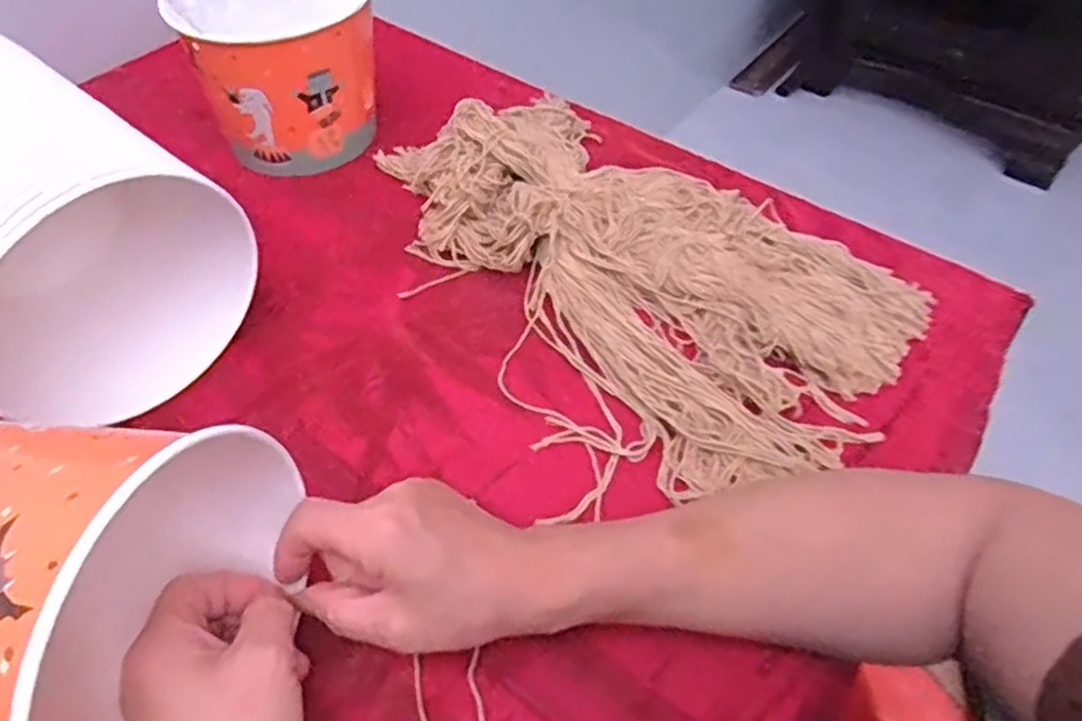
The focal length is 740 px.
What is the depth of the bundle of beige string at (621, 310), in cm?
52.4
